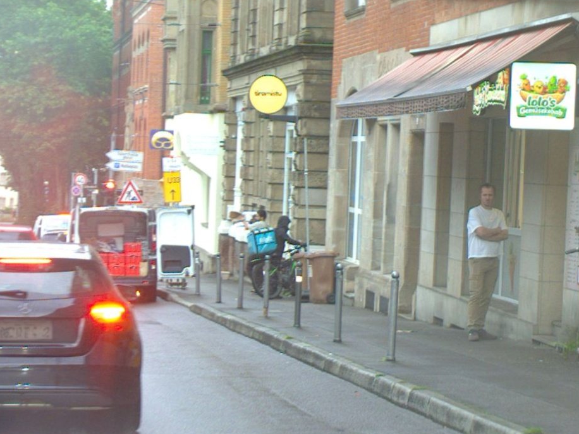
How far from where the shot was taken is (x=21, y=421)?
15.2m

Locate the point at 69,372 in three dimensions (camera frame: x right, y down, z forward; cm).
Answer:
(-154, 108, 1516)

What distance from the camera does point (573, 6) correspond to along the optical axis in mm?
24148

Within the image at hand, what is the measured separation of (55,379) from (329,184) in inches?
1124

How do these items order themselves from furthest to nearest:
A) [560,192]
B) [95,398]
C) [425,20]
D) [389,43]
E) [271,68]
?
[271,68]
[389,43]
[425,20]
[560,192]
[95,398]

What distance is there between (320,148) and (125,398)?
28.5 m

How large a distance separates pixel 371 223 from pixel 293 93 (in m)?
5.99

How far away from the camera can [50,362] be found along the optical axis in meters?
15.1

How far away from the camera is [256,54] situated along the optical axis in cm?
5643

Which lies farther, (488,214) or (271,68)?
(271,68)

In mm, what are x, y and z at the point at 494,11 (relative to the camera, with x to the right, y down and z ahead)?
(2657, -2649, 28312)

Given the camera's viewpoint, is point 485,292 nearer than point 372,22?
Yes

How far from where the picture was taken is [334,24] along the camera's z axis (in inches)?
1713

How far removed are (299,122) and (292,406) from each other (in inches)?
1126

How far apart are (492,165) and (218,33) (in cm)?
3477

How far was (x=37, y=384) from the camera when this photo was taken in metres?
15.0

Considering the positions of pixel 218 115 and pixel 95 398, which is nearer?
pixel 95 398

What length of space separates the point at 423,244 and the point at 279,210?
1841 cm

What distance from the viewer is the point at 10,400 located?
1508 centimetres

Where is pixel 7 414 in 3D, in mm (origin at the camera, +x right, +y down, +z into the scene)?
(-1965, 1366, 15034)

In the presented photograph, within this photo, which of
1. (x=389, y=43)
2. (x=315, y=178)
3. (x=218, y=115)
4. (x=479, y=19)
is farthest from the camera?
(x=218, y=115)

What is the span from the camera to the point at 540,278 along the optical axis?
990 inches

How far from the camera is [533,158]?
2752 cm
